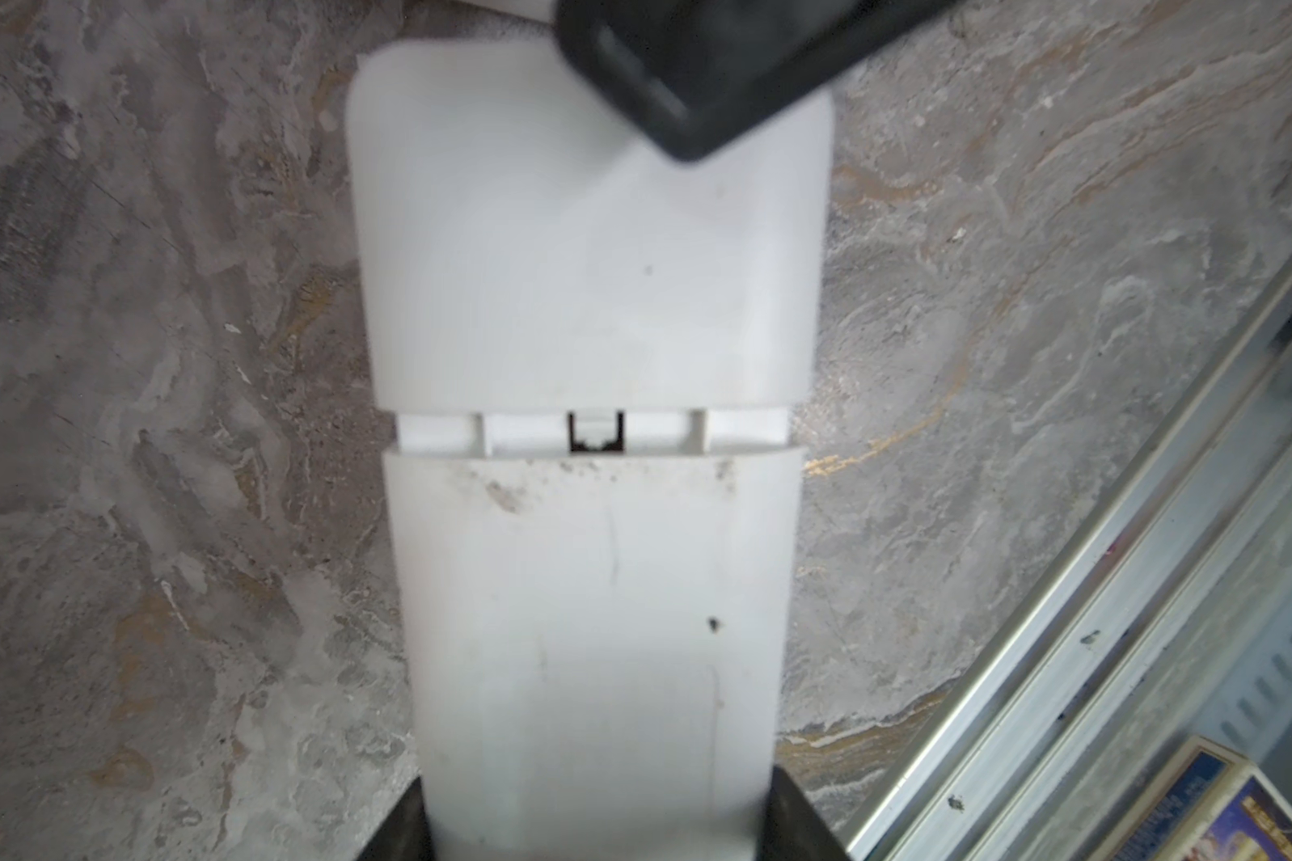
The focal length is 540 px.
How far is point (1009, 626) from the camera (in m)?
0.203
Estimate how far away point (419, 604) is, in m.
0.072
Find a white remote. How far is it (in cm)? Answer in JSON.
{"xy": [593, 621], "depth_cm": 7.1}
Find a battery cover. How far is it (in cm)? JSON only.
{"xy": [584, 243], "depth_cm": 6.0}
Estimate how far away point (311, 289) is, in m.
0.152
